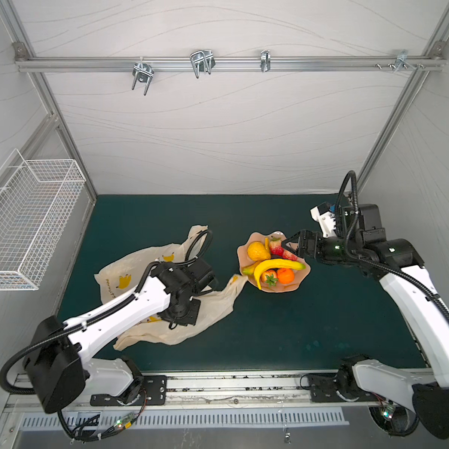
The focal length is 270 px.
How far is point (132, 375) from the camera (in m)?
0.63
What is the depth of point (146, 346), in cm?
79.4
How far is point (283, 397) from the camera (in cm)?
74.4
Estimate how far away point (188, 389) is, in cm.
76.5
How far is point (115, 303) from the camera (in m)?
0.48
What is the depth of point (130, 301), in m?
0.48
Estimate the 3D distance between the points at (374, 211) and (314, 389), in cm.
52.2
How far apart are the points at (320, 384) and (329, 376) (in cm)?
6.0
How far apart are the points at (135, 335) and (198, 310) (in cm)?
21.7
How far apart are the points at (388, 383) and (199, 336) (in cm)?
46.8
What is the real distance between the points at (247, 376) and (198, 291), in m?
0.34
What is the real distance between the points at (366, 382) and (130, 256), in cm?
75.3
